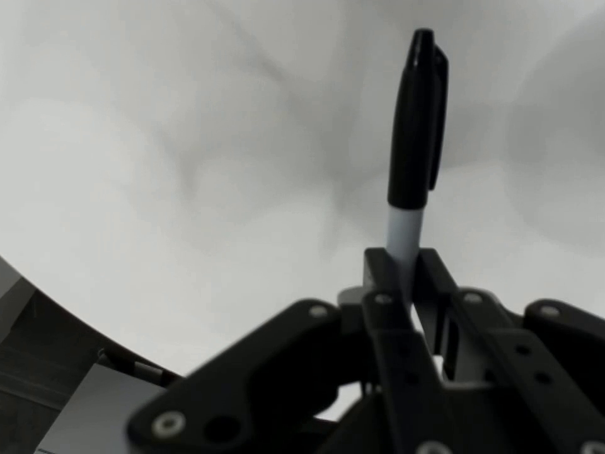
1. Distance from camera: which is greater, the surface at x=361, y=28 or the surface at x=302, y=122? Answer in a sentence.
Depth comparison of the surface at x=361, y=28 and the surface at x=302, y=122: the farther is the surface at x=302, y=122.
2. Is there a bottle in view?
No.
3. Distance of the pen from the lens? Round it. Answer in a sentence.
The pen has a depth from the camera of 0.15 metres.
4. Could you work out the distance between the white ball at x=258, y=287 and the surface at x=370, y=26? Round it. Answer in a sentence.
I don't see the white ball anywhere in the frame.
